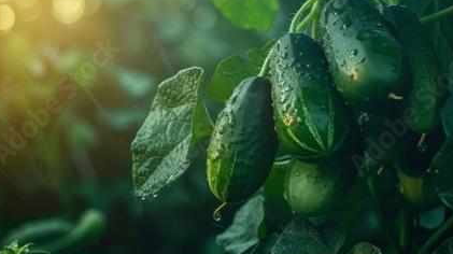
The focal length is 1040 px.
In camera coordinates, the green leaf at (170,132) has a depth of 91.6 cm.
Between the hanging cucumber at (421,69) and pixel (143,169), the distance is 26.6 cm.
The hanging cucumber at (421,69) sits 77.5 cm from the camera.
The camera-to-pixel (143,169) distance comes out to 91.0 cm.
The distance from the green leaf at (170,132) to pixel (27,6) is 50.4 cm.
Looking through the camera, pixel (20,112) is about 126.9 cm away.
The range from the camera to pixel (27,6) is 135.0 cm.
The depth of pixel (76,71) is 134.4 cm.
